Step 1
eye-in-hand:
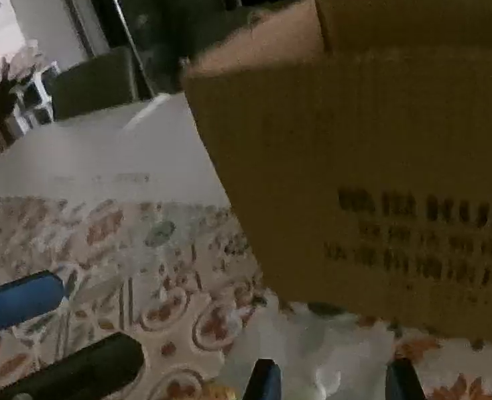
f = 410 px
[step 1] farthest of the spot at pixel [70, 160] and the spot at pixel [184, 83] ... the spot at pixel [70, 160]
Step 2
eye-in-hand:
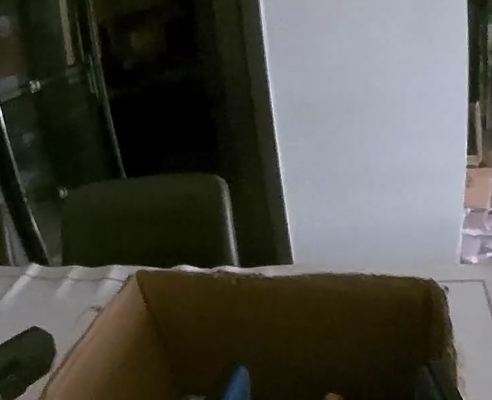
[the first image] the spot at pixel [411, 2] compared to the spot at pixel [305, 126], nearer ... the spot at pixel [305, 126]
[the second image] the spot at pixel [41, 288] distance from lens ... 65.5 centimeters
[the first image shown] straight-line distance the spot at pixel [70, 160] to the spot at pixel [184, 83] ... 57.2 centimeters
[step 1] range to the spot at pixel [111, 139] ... 66.6 centimeters
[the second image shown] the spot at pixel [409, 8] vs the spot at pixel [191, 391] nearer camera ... the spot at pixel [191, 391]
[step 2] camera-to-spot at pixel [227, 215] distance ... 64.2 centimeters
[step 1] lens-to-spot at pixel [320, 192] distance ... 17.4 centimeters
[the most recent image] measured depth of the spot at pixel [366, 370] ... 28.5 centimeters
